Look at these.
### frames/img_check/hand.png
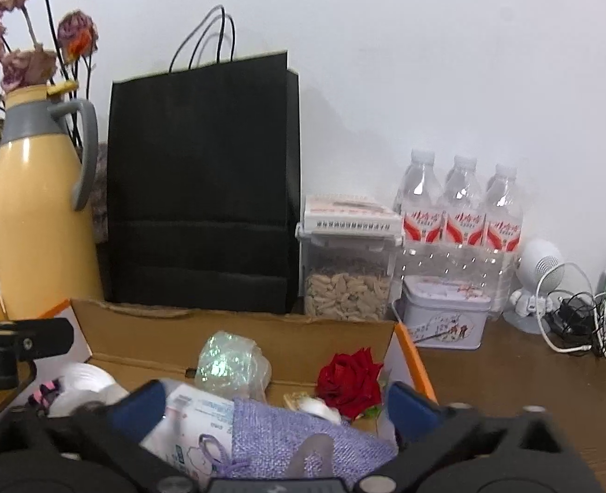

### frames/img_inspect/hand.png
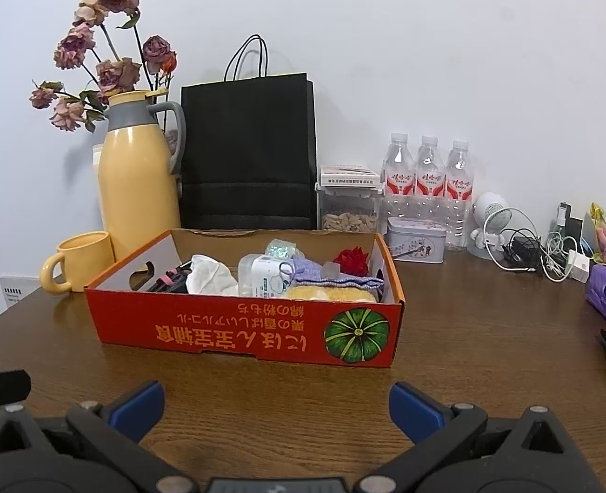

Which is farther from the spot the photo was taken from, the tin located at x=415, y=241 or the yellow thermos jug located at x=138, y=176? tin
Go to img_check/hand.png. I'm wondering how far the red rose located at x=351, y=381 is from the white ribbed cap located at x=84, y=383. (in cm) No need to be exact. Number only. 20
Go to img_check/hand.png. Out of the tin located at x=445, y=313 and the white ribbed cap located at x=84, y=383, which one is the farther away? tin
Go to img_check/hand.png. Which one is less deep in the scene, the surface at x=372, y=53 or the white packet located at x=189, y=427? white packet located at x=189, y=427
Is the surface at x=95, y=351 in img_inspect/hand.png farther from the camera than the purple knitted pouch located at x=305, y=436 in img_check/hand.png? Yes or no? Yes.
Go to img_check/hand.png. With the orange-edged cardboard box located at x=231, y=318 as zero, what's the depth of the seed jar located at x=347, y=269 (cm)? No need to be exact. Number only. 10
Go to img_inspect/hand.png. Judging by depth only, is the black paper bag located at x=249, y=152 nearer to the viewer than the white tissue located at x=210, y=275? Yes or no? No.
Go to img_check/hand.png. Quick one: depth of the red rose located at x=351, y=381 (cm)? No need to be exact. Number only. 25
